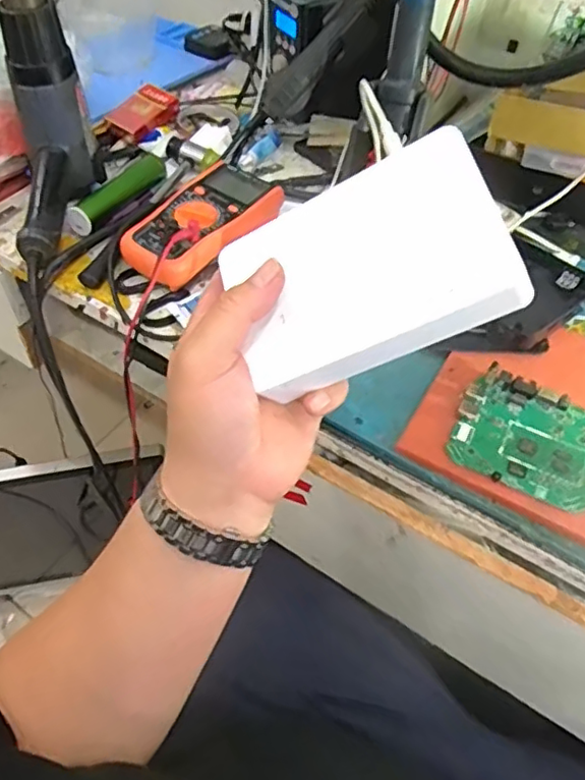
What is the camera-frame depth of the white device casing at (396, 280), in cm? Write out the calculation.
Opposite edges: (244, 358), (515, 244)
Real size across the view ≈ 14.8 cm
Apparent size = √((515 - 244)² + (358 - 244)²) = 294 px
Focal length ≈ 620 px
Distance = focal length × real size / apparent size = 620 × 14.8 / 294 = 31.2 cm
